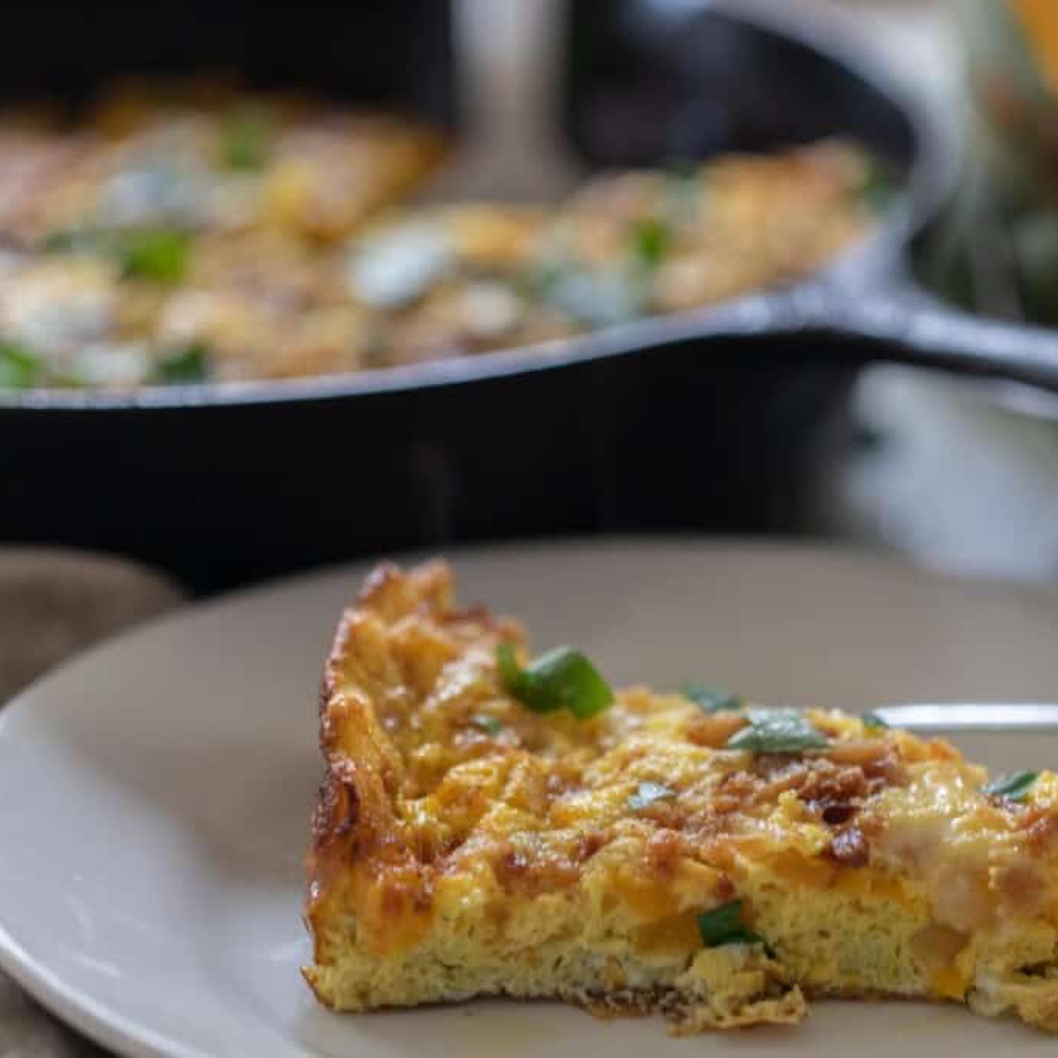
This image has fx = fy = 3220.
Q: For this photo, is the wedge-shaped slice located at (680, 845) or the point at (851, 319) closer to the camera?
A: That's the wedge-shaped slice located at (680, 845).
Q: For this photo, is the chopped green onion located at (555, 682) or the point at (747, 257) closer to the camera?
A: That's the chopped green onion located at (555, 682).
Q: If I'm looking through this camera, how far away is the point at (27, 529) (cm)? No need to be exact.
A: That's 57 centimeters.
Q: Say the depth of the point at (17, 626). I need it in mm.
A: Depth: 566 millimeters.
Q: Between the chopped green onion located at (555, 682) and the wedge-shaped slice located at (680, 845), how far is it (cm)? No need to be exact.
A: Approximately 5 centimeters.
